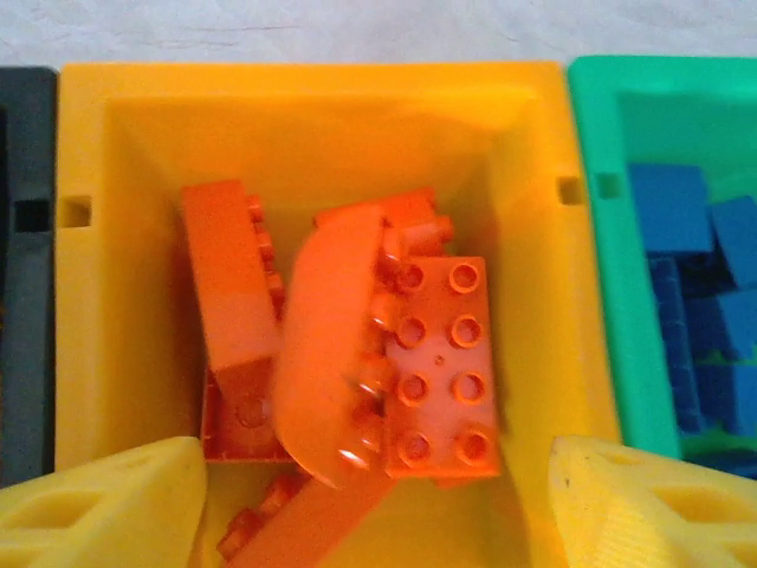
(1) Tell me how to nudge the arm so it's aiming right at the black bin at pixel x=24, y=237.
[A] left 7.6cm / down 3.8cm [B] right 7.6cm / down 3.8cm [C] left 7.6cm / up 3.8cm [D] right 7.6cm / up 3.8cm
Solution: C
(2) For this frame, decide whether the end effector is aligned with the yellow bin at pixel x=321, y=89 to within 5cm.
[A] Yes [B] No
Solution: B
(3) For the fingertips to meet the green bin at pixel x=597, y=118, what sideways, vertical and forward/back shift is required?
[A] right 5.7cm / down 5.9cm / forward 5.5cm [B] left 5.7cm / up 5.9cm / forward 5.5cm [C] left 5.7cm / down 5.9cm / forward 5.5cm [D] right 5.7cm / up 5.9cm / forward 5.5cm
Solution: D
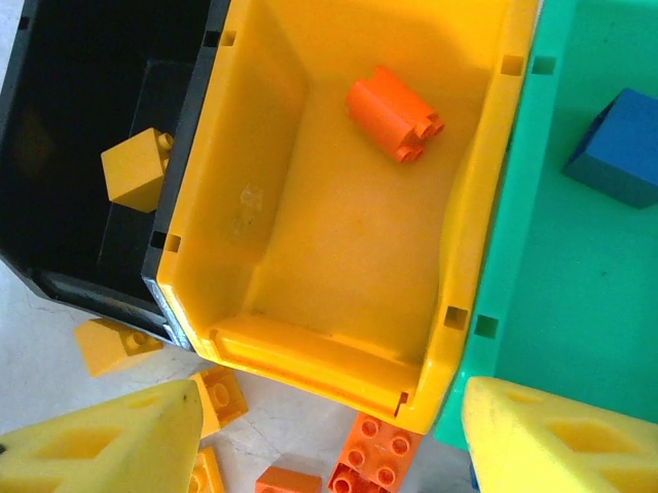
(4) Tell me how to nudge the arm so it's aiming right at the yellow brick at pixel x=136, y=169.
[A] right 10.9cm / up 1.1cm [B] left 10.9cm / up 1.1cm
Solution: B
(5) For the fingertips to meet the blue block at pixel x=617, y=149, what sideways, vertical and forward/back shift is required?
[A] left 11.9cm / up 3.6cm / forward 9.8cm [B] right 11.9cm / up 3.6cm / forward 9.8cm [C] left 11.9cm / down 3.6cm / forward 9.8cm [D] right 11.9cm / down 3.6cm / forward 9.8cm
Solution: B
